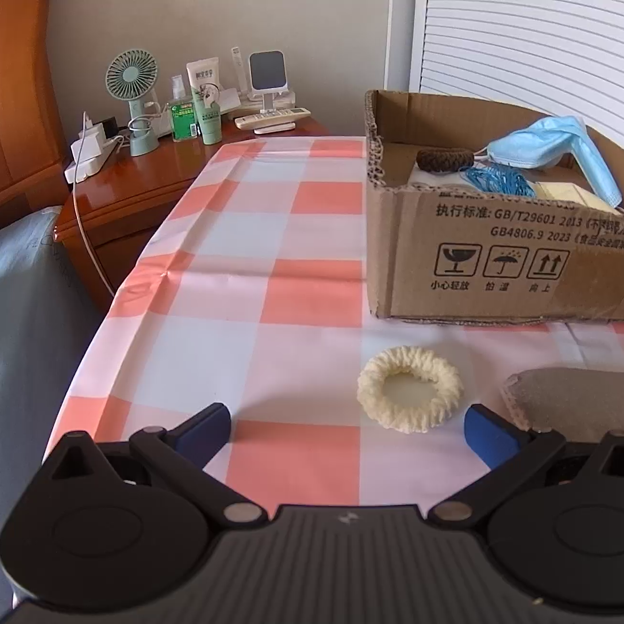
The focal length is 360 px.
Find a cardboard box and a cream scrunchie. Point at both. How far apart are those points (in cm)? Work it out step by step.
Cardboard box: at (454, 256), depth ≈ 15.5 cm
Cream scrunchie: at (425, 365), depth ≈ 15.9 cm
Gap across the image ≈ 5.1 cm
Depth gap = 15.9 - 15.5 = 0.4 cm
Straight-line distance = √(gap across the image² + depth gap²) = √(5.1² + 0.4²) = 5.1 cm
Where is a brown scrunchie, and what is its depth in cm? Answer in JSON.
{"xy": [436, 159], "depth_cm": 24.8}
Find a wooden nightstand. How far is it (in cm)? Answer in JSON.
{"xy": [129, 198], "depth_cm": 41.5}
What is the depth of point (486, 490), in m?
0.06
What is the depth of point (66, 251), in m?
0.44
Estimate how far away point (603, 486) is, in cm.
5.5
